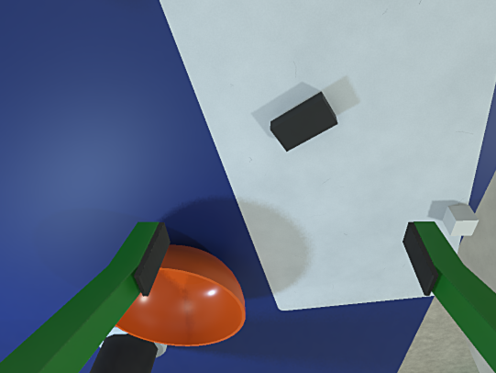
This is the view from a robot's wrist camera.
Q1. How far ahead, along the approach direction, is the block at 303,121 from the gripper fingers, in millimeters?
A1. 106mm ahead.

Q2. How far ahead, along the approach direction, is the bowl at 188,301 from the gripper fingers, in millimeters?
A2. 119mm ahead.

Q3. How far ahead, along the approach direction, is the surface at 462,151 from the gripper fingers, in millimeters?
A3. 120mm ahead.

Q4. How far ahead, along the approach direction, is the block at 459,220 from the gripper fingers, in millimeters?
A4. 104mm ahead.

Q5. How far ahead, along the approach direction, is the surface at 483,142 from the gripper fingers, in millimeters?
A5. 120mm ahead.

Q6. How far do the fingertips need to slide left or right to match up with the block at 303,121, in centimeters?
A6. Just about 1.2cm right.

